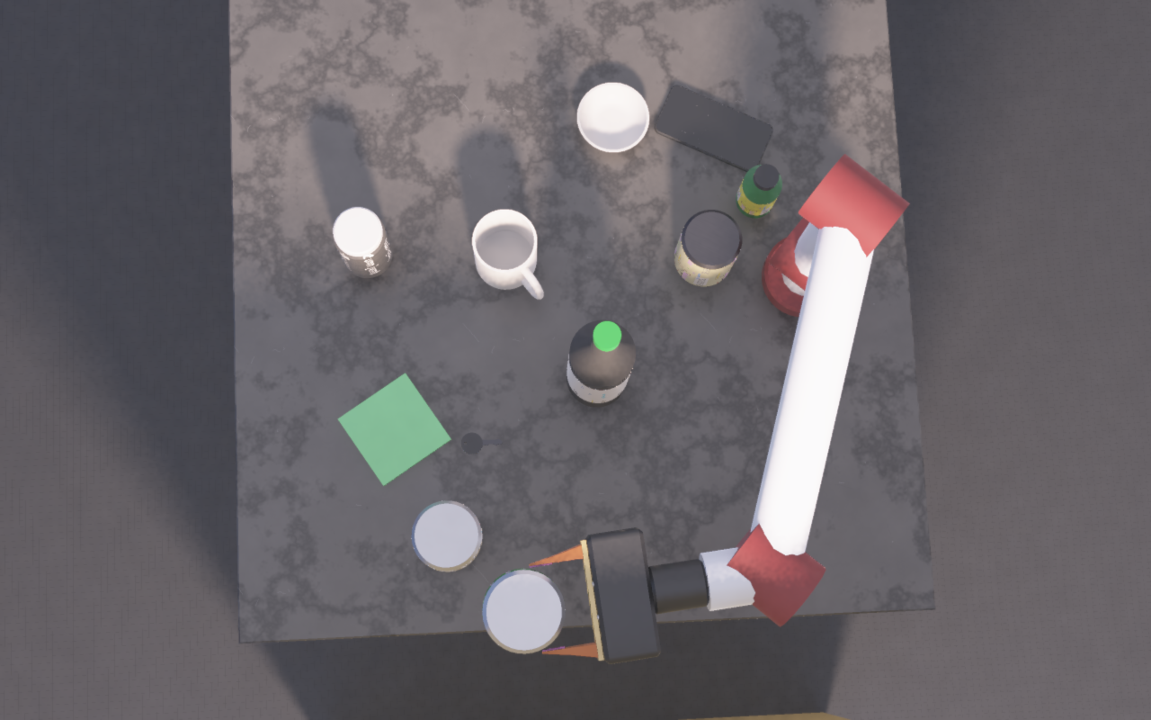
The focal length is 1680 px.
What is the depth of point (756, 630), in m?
2.986
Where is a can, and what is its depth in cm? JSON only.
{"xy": [447, 535], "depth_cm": 203.2}
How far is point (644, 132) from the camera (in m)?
2.128
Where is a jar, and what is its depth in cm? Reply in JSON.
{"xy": [362, 242], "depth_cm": 198.9}
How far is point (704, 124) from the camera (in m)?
2.151
